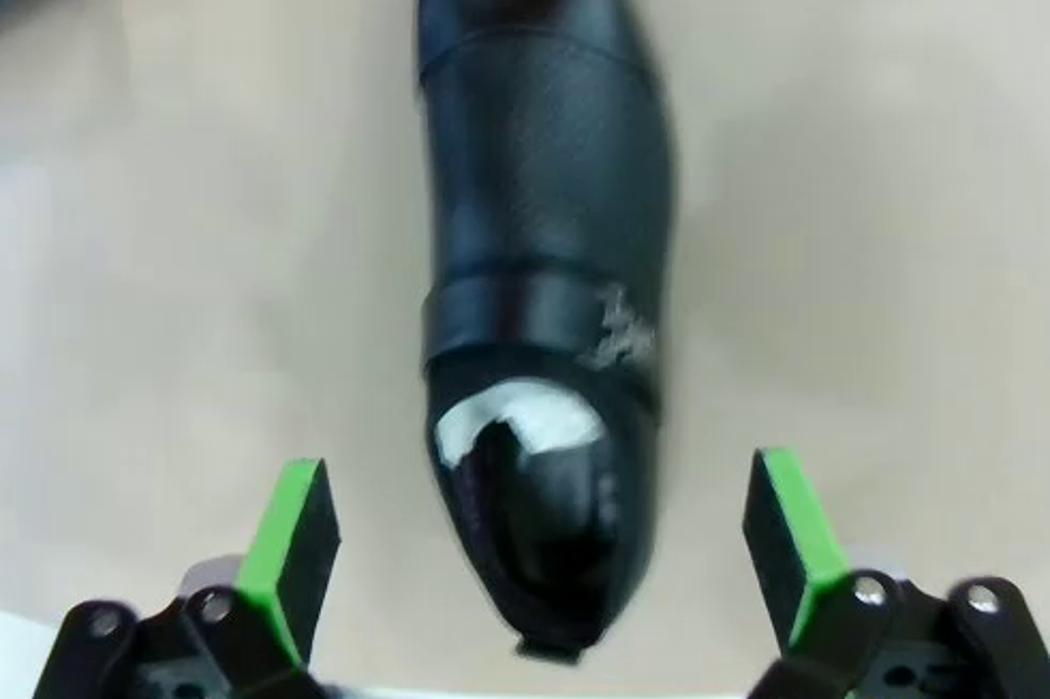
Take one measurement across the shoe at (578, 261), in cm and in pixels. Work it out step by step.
Physical span ≈ 7.8 cm
Opposite edges: (435, 265), (666, 259)
Apparent span = √((666 - 435)² + (265 - 259)²) = 231 px
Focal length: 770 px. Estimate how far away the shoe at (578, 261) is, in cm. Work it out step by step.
Depth = focal length × physical span / apparent span = 770 × 7.8 / 231 = 26.0 cm
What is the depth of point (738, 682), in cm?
34.4
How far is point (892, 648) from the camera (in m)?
0.087
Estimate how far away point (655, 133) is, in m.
0.263
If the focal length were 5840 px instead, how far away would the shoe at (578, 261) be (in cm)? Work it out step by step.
Depth = focal length × physical span / apparent span = 5840 × 7.8 / 231 = 197.2 cm
